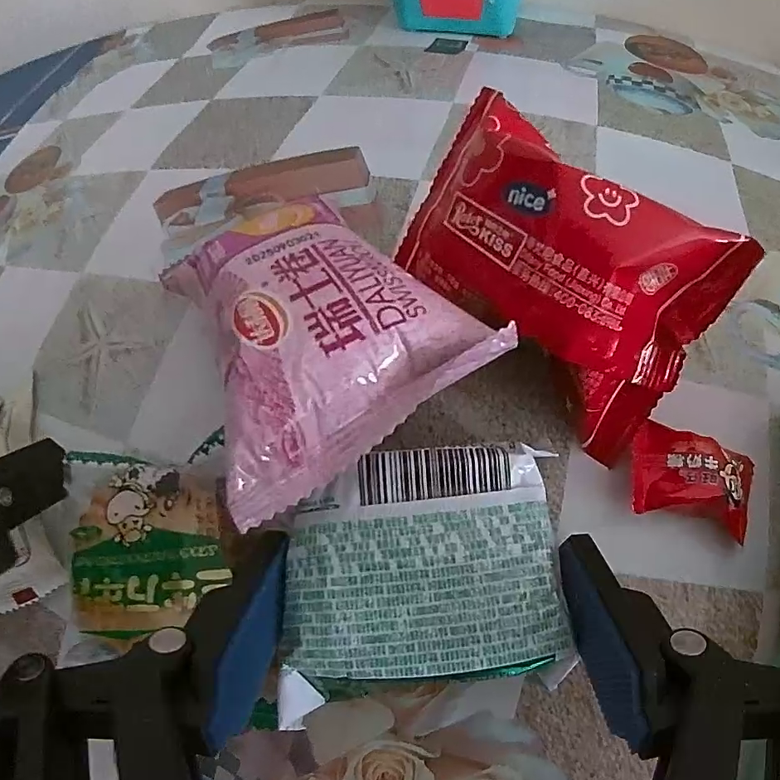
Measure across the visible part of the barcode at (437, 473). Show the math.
Real span ≈ 3.3 cm
Opposite edges: (359, 480), (509, 468)
Span in the image = √((509 - 359)² + (480 - 468)²) = 150 px
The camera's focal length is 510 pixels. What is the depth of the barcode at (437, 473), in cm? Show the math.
Depth = focal length · real span / span in the image = 510 · 3.3 / 150 = 11.2 cm
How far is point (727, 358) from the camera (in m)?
0.146
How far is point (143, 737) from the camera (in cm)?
5.0
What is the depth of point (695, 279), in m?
0.101
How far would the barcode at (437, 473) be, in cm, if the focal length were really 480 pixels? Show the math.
Depth = focal length · real span / span in the image = 480 · 3.3 / 150 = 10.6 cm
